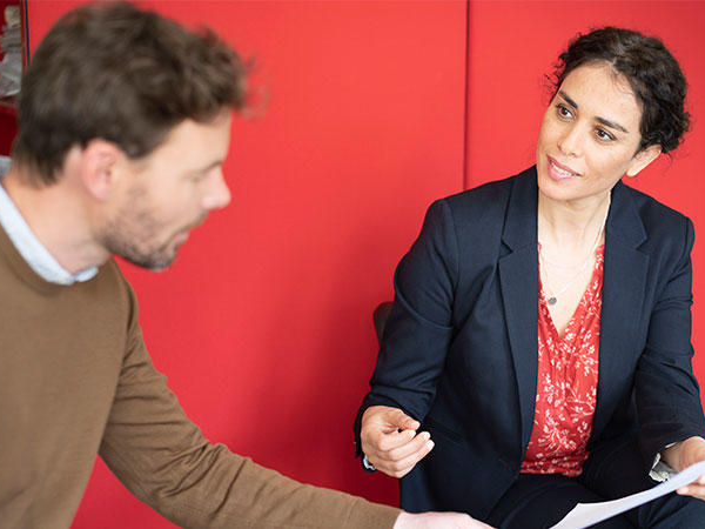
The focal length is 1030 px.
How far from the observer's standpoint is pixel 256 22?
2256mm

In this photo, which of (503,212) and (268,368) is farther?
(268,368)

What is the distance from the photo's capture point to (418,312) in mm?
1986

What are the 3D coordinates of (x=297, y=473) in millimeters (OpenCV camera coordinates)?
(-135, 515, 2552)

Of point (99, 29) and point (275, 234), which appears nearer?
point (99, 29)

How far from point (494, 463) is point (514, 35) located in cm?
108

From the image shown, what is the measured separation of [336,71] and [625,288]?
82 cm

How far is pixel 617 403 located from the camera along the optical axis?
2.08m

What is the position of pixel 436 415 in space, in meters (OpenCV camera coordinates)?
(0.17, 0.30, 2.08)

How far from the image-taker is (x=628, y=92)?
6.37ft

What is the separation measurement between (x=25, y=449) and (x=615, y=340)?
46.1 inches

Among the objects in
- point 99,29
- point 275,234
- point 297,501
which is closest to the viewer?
point 99,29

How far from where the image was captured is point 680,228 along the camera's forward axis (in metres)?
2.14

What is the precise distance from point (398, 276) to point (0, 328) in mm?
934

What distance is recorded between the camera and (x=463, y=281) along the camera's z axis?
201cm

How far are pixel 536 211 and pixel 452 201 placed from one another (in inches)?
6.7

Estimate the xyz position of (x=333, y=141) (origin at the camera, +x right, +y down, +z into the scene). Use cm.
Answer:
(-4, -28, 239)

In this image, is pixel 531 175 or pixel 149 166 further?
pixel 531 175

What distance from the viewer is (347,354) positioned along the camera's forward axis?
252 cm

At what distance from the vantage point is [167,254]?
1356 mm

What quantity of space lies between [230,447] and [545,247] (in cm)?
90

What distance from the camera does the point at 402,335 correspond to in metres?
1.98

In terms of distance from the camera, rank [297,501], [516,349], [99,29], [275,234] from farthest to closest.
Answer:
[275,234] → [516,349] → [297,501] → [99,29]
